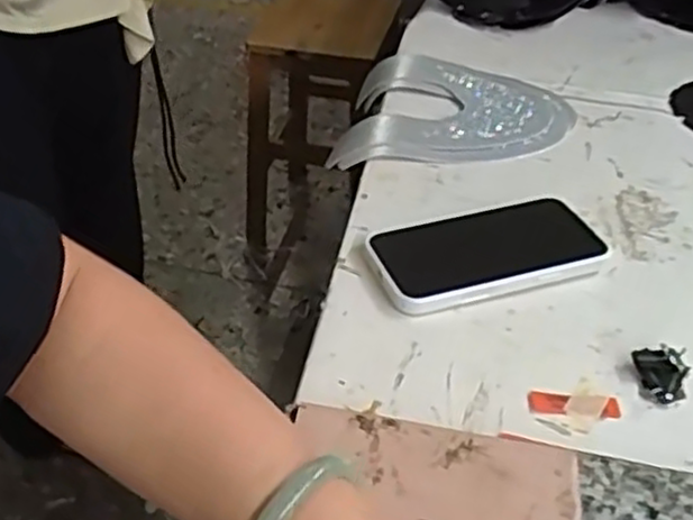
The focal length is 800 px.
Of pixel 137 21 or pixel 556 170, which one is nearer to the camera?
pixel 556 170

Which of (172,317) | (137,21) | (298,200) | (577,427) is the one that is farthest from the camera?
(298,200)

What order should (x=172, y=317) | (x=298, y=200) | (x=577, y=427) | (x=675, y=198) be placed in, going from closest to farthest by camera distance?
(x=172, y=317), (x=577, y=427), (x=675, y=198), (x=298, y=200)

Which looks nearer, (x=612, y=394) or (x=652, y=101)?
(x=612, y=394)

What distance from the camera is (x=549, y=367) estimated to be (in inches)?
20.02

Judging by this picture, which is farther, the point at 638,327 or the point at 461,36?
the point at 461,36

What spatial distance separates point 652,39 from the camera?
0.94 meters

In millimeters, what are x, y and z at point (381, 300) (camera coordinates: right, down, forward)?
(23, 28, 546)

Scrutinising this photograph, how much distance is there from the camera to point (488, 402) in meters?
0.49

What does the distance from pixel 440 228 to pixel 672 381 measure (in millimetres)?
189

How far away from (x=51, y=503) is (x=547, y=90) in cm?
94.4

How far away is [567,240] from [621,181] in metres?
0.14

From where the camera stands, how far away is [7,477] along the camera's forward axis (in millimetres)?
1248

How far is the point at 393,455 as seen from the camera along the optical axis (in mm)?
413

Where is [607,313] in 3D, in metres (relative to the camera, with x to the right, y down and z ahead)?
(0.175, 0.037, 0.554)

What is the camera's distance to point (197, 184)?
195.9 cm

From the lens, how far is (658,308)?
562mm

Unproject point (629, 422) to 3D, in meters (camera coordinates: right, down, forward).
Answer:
(0.166, 0.096, 0.483)

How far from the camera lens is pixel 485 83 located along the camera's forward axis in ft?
2.60

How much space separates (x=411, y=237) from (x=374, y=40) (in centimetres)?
104.2

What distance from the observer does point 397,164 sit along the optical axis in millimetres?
685

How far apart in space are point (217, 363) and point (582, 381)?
0.816 ft

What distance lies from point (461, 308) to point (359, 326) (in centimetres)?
7.0
